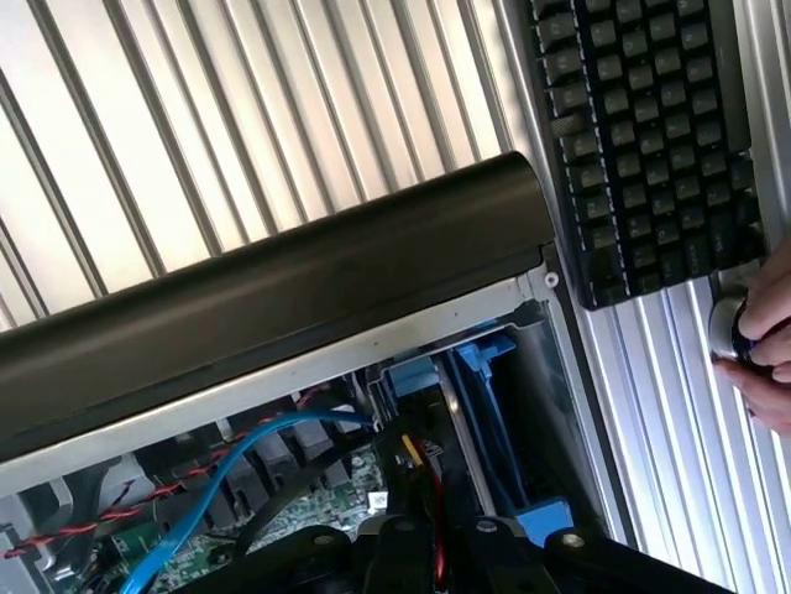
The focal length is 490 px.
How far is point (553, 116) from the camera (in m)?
0.30
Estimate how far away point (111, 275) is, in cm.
31.4
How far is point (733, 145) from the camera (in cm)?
30.4
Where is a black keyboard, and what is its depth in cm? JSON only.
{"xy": [644, 110], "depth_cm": 29.2}
